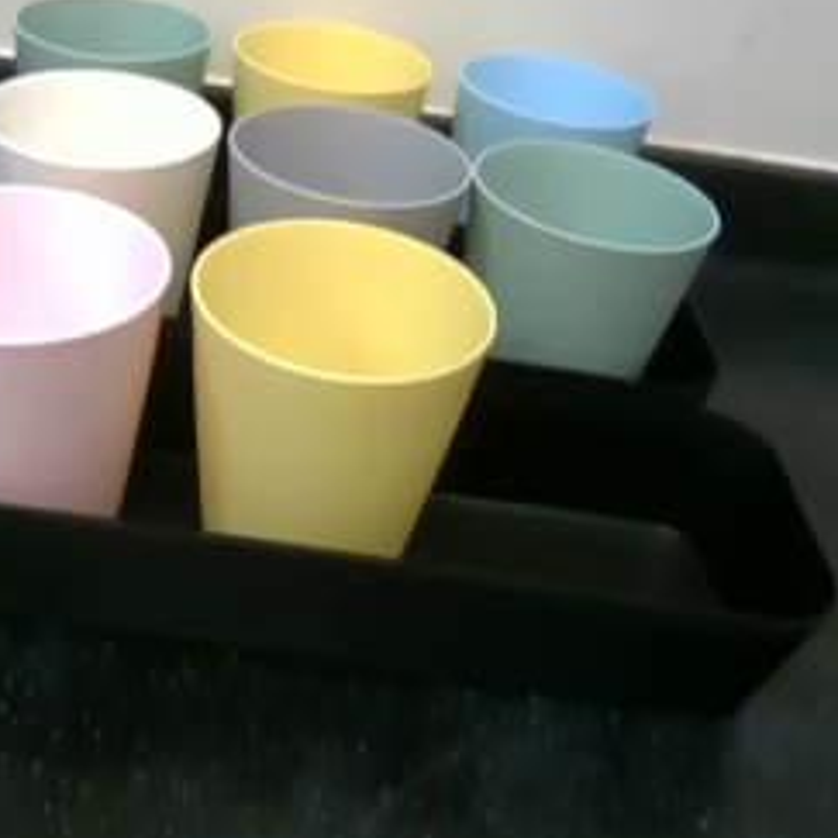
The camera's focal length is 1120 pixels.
What's the spatial distance between the grey cup at (350, 163) and the pink cup at (5, 277)?
Answer:
0.135 m
check: width of the yellow cup at (343, 315) < 0.05 m?
Answer:
no
